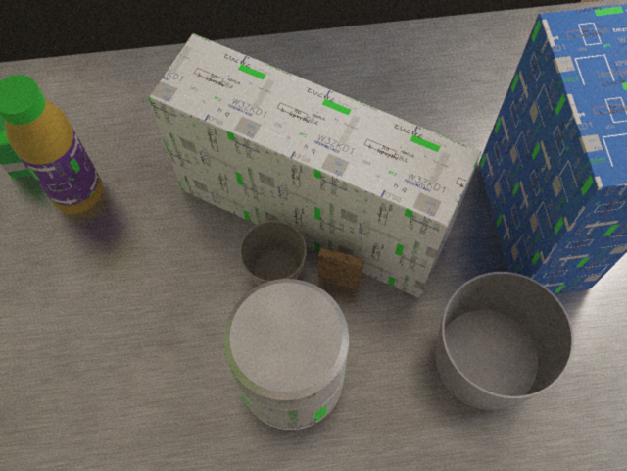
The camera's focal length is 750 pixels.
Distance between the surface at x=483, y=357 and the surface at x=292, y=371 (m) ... 0.174 metres
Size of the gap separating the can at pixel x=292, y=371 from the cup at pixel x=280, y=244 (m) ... 0.022 metres
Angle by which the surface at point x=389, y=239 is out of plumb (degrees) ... 0°
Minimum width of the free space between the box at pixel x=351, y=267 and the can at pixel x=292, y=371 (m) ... 0.040 metres
